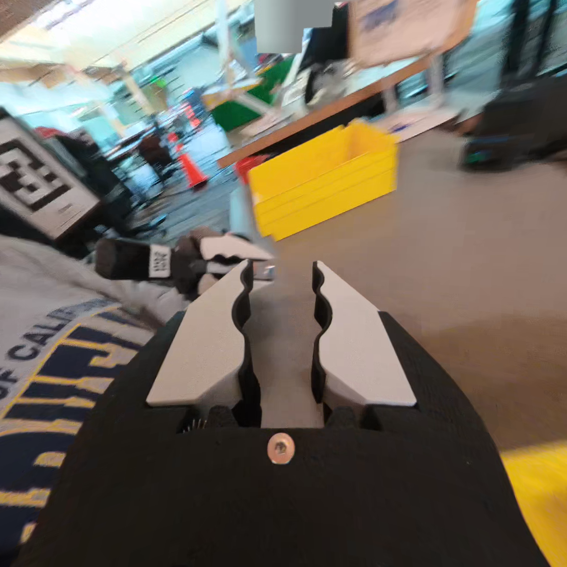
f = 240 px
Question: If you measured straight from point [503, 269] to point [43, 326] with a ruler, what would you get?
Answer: 517 mm

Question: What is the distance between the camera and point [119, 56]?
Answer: 4557 mm

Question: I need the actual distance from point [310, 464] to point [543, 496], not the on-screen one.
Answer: 239 mm

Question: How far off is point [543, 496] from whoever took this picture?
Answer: 165 mm

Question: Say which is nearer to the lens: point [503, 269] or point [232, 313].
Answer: point [232, 313]

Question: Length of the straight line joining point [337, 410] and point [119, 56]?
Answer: 7026 mm

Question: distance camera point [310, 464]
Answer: 48 mm

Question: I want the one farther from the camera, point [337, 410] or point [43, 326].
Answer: point [43, 326]

